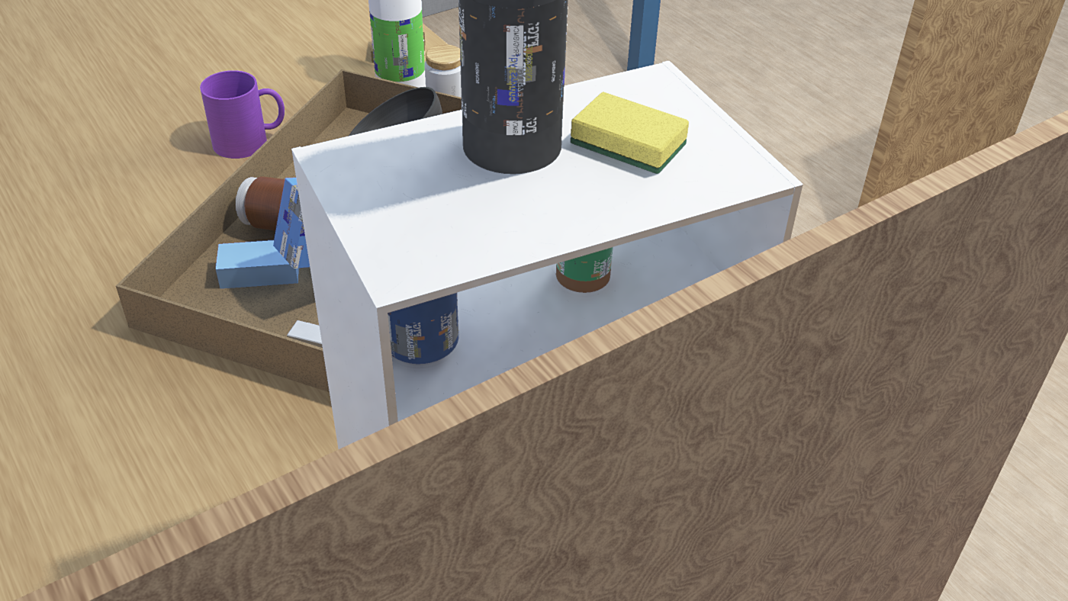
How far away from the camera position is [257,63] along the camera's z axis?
1998 millimetres

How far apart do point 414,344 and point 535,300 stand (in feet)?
0.476

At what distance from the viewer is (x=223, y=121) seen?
1728mm

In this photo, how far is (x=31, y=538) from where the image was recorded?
1.225m

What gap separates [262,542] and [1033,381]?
0.893 m

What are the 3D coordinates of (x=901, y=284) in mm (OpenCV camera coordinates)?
(283, -13, 842)

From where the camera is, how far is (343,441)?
3.863 feet

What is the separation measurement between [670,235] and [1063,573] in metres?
1.398

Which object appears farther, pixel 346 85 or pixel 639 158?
pixel 346 85

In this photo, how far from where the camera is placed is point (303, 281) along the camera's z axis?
155.1 cm

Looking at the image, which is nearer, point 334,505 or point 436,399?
point 334,505

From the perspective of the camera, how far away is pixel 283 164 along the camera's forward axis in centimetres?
174.0

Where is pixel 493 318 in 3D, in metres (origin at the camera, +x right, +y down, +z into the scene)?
(-0.038, 0.017, 1.035)

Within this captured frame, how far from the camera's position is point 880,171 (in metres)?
2.528

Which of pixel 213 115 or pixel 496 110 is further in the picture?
pixel 213 115

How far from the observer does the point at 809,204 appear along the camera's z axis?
2.912 meters

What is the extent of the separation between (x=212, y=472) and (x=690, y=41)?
2635 millimetres
